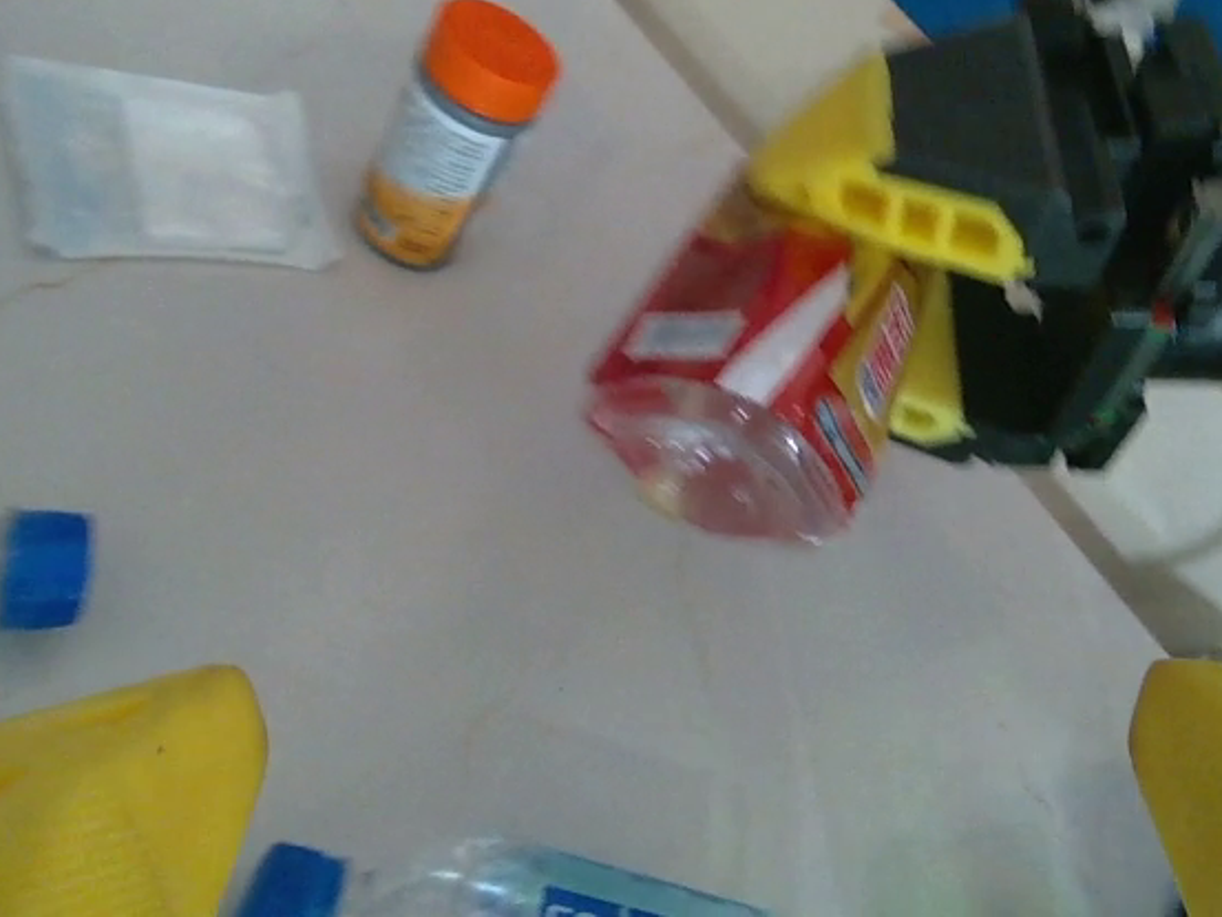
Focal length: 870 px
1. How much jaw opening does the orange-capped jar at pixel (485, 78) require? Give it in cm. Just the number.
4.4
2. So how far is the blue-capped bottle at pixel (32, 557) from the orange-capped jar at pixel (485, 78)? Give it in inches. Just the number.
8.2
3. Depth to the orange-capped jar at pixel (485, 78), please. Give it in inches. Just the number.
12.6
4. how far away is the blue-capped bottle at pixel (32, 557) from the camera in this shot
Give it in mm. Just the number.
212
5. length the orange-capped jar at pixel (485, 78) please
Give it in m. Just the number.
0.114
